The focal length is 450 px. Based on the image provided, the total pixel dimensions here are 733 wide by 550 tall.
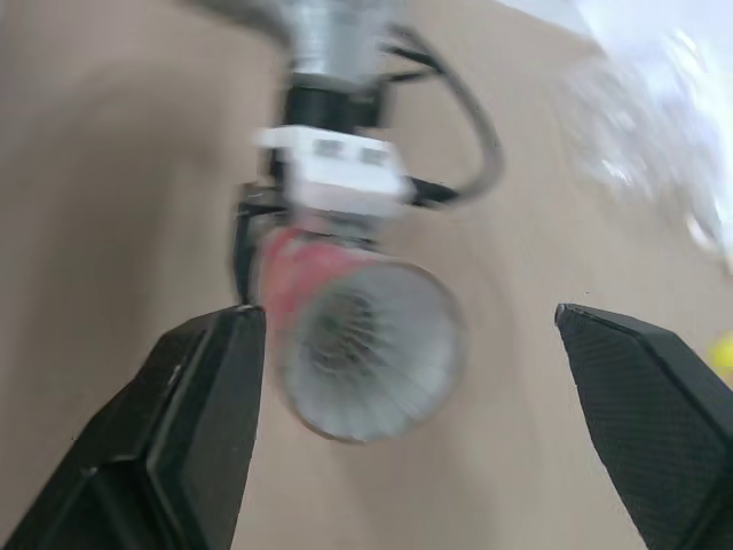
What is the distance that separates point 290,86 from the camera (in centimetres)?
22.3

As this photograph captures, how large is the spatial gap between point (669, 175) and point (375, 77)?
511mm

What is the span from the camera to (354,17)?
0.214 metres

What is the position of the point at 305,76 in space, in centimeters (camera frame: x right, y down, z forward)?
(-3.2, -9.9, 21.8)

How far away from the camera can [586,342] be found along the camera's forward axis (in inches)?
3.59

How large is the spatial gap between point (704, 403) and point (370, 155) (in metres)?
0.156

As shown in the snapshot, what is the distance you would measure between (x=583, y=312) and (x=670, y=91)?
26.48 inches

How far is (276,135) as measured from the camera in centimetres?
21.8

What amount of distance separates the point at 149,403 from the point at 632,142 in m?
0.612

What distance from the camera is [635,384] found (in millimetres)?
74

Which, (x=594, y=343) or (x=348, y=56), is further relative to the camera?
(x=348, y=56)

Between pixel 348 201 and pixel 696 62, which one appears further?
pixel 696 62

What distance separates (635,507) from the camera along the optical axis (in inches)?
2.94

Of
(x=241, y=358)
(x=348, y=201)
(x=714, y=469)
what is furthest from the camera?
(x=348, y=201)

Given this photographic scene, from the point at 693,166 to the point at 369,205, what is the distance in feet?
1.882

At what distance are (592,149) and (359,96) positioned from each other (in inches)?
15.86

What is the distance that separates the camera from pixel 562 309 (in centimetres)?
10.2

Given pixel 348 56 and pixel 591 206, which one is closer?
pixel 348 56

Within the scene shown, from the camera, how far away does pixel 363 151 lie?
192mm

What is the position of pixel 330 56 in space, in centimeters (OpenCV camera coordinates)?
(-1.9, -10.8, 21.7)

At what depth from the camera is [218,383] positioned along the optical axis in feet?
0.221

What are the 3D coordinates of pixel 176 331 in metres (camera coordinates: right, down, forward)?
(-0.034, 0.010, 0.079)

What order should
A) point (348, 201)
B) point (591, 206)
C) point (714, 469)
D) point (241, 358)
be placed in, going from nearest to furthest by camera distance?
point (714, 469) < point (241, 358) < point (348, 201) < point (591, 206)
